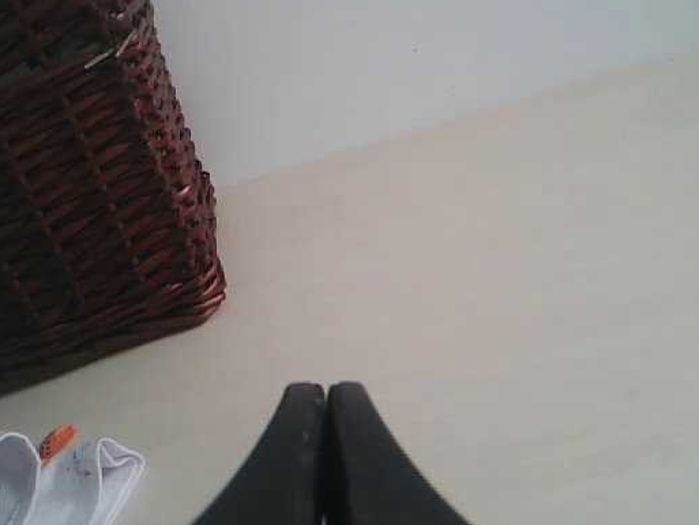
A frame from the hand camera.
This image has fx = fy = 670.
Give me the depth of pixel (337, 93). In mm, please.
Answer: 640 millimeters
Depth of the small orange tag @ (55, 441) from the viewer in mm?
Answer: 425 millimeters
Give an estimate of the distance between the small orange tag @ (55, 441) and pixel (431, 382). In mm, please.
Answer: 240 millimeters
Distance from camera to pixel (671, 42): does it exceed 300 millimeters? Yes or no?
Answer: yes
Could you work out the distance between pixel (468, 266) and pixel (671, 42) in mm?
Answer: 356 millimeters
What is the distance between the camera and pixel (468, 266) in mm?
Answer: 463 millimeters
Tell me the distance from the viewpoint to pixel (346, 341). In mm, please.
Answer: 432 millimeters
